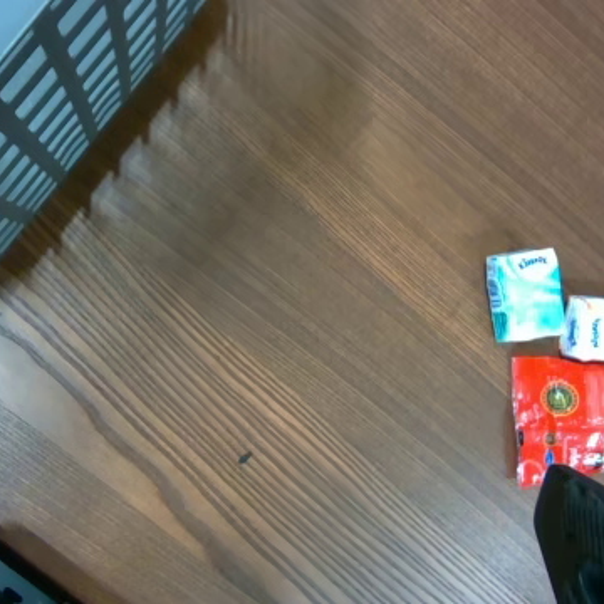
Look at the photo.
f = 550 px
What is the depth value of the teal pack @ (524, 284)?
Approx. 438 millimetres.
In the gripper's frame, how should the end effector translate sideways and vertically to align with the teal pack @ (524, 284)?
Right 208 millimetres, down 106 millimetres.
